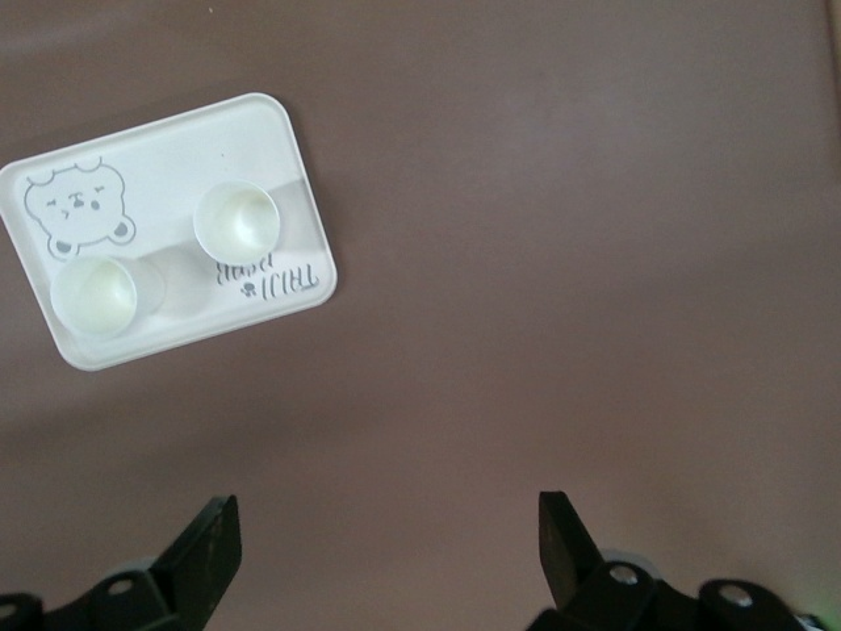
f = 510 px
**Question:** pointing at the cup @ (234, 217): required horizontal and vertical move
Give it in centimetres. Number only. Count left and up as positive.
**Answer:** (18.0, 12.0)

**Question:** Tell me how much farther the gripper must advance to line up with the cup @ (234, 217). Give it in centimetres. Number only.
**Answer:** 37.4

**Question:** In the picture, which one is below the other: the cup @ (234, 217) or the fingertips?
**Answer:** the fingertips

